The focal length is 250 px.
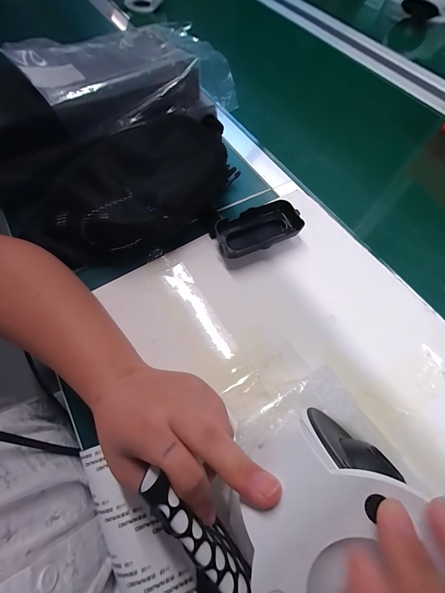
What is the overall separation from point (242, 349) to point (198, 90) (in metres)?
0.362

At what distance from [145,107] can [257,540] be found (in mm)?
441

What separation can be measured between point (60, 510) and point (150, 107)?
43.6 cm

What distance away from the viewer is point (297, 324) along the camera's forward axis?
291 mm

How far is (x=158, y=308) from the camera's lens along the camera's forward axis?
0.292m

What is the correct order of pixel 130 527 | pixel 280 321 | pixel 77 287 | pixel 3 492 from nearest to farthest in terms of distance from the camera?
1. pixel 3 492
2. pixel 130 527
3. pixel 77 287
4. pixel 280 321

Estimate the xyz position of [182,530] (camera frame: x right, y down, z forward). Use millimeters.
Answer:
(-21, 123, 135)

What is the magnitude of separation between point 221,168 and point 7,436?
0.363 m

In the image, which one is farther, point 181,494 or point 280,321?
point 280,321

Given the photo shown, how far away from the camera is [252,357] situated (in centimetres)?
27.2

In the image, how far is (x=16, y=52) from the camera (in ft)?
1.051

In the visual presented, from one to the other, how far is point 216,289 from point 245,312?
4.4 centimetres

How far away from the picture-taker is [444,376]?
0.268 metres

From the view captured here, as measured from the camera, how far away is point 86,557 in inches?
7.55

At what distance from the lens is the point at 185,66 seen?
1.082 feet

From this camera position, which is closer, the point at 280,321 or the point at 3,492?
the point at 3,492

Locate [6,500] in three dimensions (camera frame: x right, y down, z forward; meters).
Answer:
(-0.136, 0.129, 0.164)

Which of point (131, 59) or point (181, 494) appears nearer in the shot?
point (181, 494)

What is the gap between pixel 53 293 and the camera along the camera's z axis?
22.7 centimetres

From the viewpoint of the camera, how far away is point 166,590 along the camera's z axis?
18.7cm

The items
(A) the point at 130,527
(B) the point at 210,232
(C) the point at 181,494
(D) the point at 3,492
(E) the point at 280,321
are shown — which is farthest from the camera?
(B) the point at 210,232

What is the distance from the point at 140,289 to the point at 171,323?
0.055 metres

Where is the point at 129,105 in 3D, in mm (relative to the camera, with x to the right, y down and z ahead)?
(-118, -243, 327)
